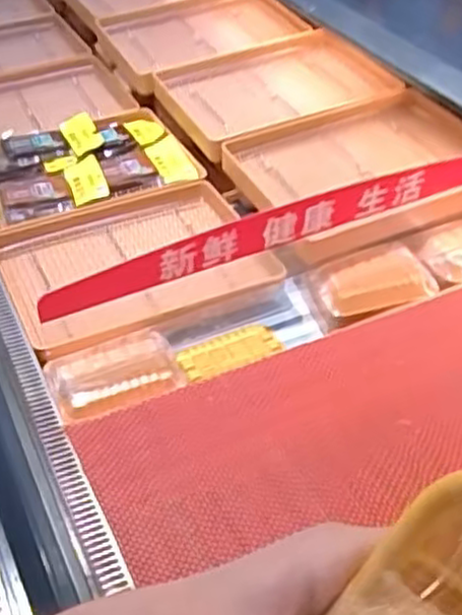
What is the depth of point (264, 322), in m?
1.055
